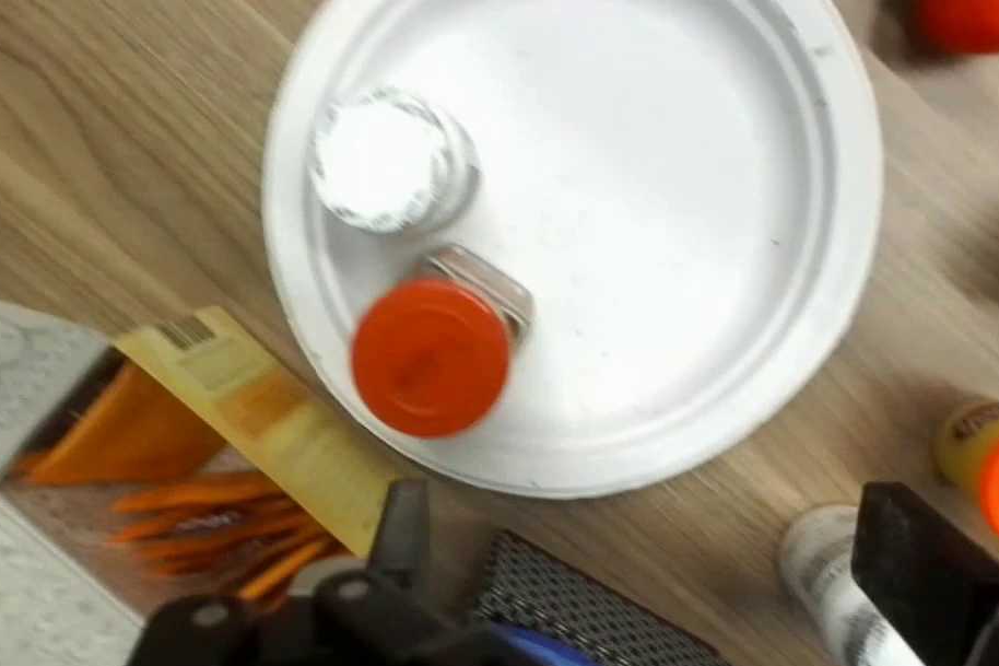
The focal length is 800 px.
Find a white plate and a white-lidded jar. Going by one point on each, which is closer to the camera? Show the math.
White plate: at (668, 118), depth ≈ 29.5 cm
White-lidded jar: at (396, 167), depth ≈ 22.4 cm
Depths: 22.4 < 29.5
Closer to the camera: white-lidded jar
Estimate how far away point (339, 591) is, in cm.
11.3
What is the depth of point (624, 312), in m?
0.31
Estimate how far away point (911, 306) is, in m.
0.31
